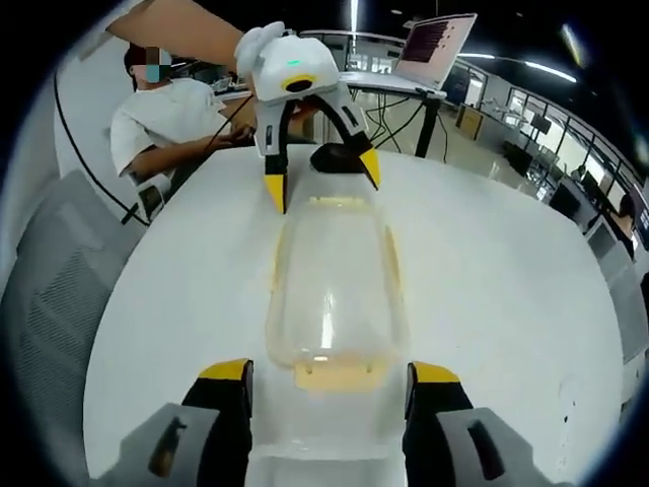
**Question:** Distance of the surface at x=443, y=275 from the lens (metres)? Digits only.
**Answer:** 0.198

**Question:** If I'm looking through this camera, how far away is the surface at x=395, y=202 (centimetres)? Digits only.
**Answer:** 26.8

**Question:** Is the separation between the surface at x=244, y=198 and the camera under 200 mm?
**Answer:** No.

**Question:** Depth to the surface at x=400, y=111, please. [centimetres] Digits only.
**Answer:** 267.6

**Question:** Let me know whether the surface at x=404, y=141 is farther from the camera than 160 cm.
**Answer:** Yes.

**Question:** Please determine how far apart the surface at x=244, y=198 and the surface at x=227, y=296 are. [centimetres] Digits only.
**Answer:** 14.7

